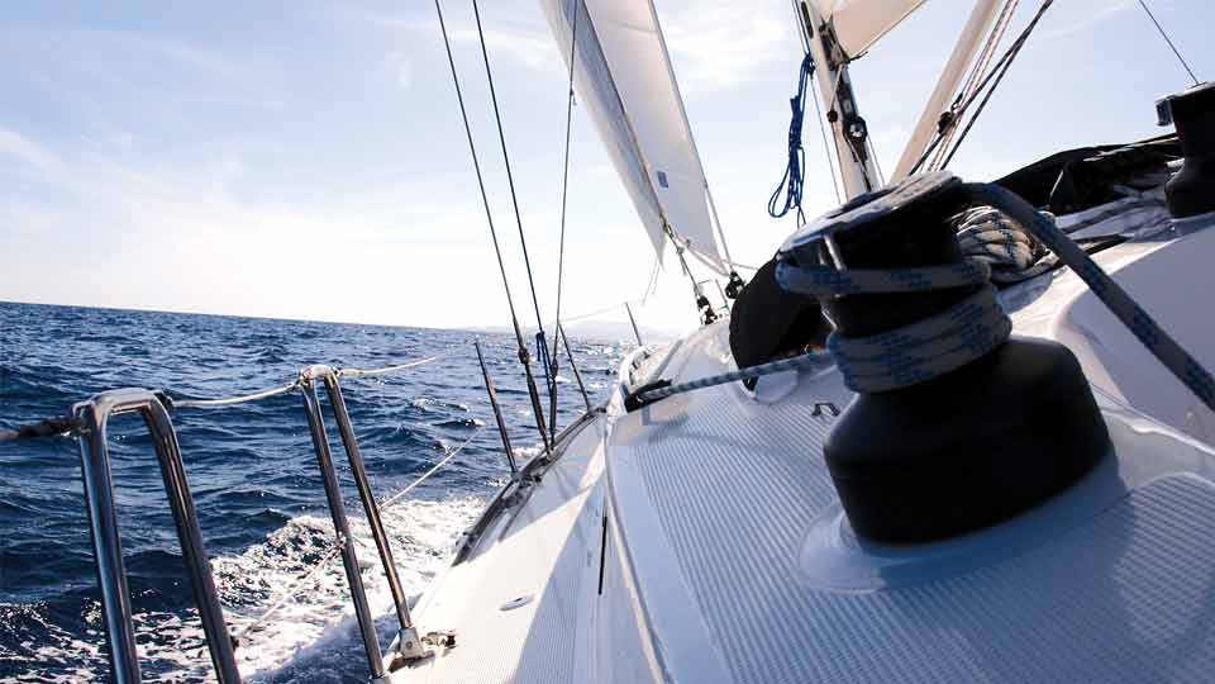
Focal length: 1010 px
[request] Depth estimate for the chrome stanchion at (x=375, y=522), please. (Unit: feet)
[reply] 6.4 feet
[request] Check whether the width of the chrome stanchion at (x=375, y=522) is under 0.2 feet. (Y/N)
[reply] Y
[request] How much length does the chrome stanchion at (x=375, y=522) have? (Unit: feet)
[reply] 1.9 feet
